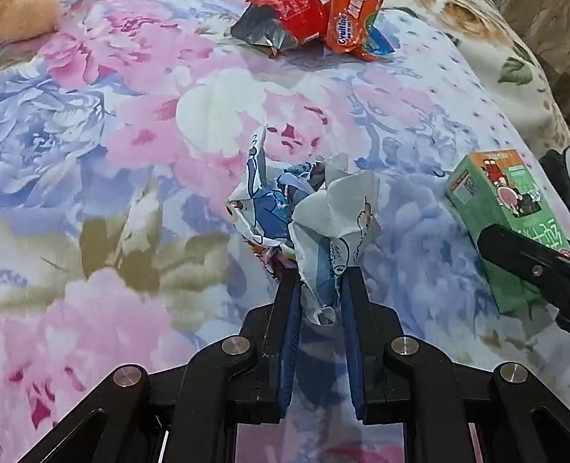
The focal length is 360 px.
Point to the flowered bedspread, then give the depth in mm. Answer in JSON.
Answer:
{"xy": [73, 166], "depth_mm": 156}

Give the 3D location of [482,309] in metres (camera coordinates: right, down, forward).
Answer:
(0.100, 0.043, 0.162)

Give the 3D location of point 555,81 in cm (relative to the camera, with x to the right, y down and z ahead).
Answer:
(133.5, -70.8, 128.9)

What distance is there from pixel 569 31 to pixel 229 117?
5.937ft

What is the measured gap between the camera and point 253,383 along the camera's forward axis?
0.075 meters

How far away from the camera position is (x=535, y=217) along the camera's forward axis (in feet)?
0.526

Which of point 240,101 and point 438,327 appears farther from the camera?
point 240,101

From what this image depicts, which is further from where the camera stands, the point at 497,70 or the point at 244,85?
the point at 497,70

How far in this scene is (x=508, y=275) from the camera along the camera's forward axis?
0.157 meters

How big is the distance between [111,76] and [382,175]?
18.0cm

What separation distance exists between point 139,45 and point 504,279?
278mm

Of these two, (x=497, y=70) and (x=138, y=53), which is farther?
(x=497, y=70)

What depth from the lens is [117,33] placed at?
222mm

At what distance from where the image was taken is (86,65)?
19.6cm

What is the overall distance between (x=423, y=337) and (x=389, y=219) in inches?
2.51

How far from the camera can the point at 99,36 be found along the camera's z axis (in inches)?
8.47

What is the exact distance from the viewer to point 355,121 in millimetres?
220

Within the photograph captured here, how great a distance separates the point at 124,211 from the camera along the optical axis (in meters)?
0.151
